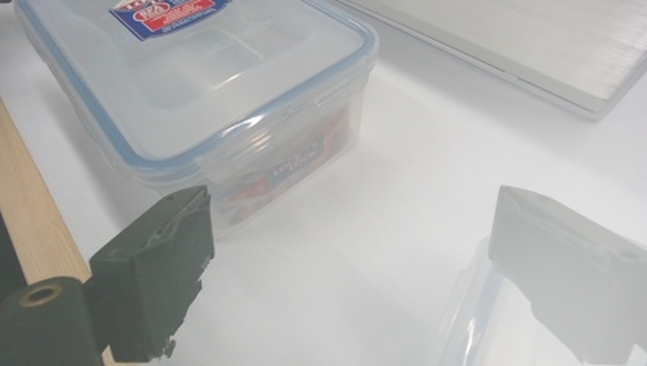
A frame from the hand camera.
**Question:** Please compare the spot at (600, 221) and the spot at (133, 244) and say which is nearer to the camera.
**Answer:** The spot at (133, 244)

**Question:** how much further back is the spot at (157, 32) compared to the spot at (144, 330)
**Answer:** 110 mm

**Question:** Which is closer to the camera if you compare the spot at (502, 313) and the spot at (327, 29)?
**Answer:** The spot at (502, 313)

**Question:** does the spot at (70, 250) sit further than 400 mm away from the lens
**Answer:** No

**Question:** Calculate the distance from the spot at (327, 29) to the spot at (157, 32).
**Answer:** 88 mm

